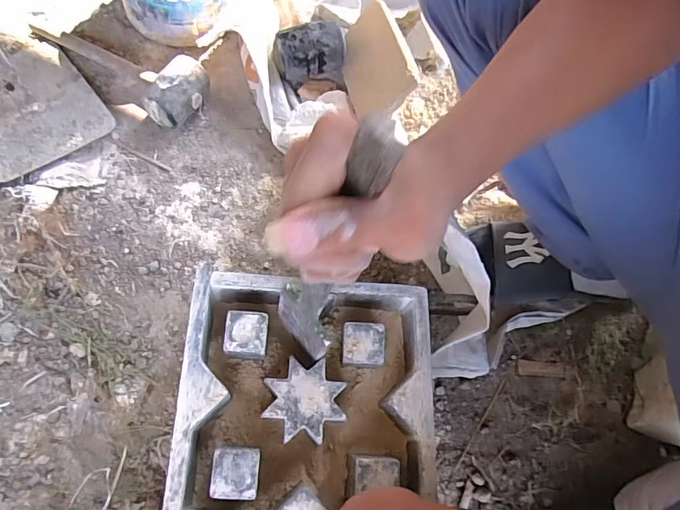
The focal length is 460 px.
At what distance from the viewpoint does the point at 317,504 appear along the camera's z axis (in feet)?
1.225

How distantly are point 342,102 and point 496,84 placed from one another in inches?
16.61

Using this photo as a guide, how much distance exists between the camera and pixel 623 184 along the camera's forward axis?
1.454 feet

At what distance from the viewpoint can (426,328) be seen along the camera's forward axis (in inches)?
17.45

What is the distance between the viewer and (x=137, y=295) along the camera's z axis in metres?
0.545

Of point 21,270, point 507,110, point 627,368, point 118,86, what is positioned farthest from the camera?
point 118,86

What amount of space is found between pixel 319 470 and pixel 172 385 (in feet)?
0.665

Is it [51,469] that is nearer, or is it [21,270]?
[51,469]

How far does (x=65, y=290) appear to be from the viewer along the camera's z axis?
1.738ft

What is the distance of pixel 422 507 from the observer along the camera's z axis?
13.87 inches

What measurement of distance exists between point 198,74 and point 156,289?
0.293 m

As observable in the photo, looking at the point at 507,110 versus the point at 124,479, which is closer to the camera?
the point at 507,110

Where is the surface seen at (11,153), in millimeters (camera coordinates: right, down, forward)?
(-420, -128, 568)

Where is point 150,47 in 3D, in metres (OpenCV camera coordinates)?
(-0.284, -0.308, 0.683)

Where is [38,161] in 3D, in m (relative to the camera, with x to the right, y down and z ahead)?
(-0.384, -0.119, 0.568)

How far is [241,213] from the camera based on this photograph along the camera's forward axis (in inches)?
24.01

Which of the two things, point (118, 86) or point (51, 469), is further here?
point (118, 86)

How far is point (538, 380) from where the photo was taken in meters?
0.578

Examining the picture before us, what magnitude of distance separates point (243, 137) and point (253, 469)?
45.3cm

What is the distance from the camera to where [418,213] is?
0.685 feet

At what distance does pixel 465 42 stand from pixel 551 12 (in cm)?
11.7

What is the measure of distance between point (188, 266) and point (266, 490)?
0.927ft

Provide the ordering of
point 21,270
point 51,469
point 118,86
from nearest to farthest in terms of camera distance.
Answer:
point 51,469
point 21,270
point 118,86
